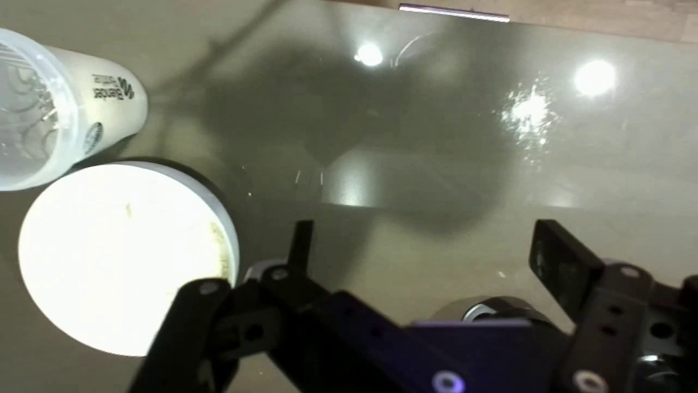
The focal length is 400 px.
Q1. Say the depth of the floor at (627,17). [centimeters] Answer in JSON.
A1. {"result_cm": 38.9}

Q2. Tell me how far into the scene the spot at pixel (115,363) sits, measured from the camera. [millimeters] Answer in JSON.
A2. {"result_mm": 418}

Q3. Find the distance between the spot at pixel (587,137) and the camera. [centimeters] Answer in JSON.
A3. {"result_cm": 37.9}

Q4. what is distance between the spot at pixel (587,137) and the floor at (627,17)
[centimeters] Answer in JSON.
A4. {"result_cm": 12.6}

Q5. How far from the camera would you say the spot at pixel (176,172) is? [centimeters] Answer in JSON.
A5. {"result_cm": 32.5}

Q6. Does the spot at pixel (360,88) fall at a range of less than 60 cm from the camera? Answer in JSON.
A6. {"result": true}

